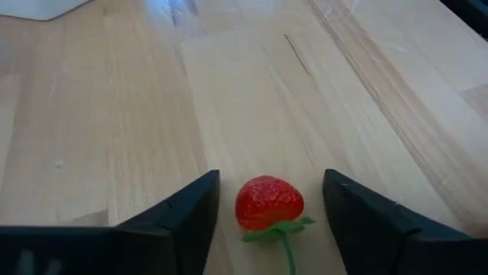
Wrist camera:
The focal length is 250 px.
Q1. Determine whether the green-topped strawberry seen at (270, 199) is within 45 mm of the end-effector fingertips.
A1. Yes

